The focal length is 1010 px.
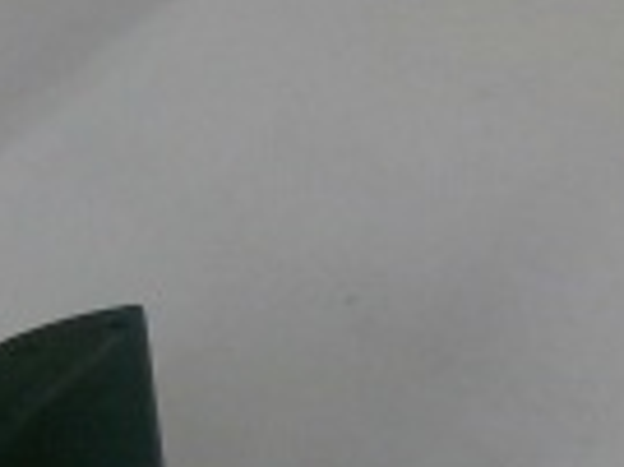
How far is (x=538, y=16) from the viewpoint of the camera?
0.200 meters

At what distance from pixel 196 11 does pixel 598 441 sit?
0.115 meters

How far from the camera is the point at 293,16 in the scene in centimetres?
20.3

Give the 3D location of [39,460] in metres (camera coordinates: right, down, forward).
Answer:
(-0.017, 0.015, 0.072)

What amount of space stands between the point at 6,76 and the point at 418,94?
72 mm

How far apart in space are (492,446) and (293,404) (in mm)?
29

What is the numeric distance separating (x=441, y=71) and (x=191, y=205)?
0.175 ft

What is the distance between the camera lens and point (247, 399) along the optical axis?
150mm

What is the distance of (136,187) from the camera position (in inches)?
6.97

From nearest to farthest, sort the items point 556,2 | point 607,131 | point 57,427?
point 57,427, point 607,131, point 556,2

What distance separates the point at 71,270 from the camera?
16.7 cm

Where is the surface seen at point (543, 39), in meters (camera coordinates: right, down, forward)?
(0.046, -0.039, 0.196)

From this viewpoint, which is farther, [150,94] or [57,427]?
[150,94]

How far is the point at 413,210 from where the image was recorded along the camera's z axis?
0.170 m

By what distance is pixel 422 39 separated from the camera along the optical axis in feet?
0.646

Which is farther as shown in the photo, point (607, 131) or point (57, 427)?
point (607, 131)

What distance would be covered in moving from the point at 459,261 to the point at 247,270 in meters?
0.033

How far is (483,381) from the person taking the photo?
5.84 inches

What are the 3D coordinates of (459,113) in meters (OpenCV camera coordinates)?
(0.027, -0.022, 0.184)

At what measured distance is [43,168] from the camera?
18.1cm

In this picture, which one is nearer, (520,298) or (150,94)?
(520,298)

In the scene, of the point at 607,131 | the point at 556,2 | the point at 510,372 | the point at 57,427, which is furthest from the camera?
the point at 556,2

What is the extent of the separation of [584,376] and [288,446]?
45 mm
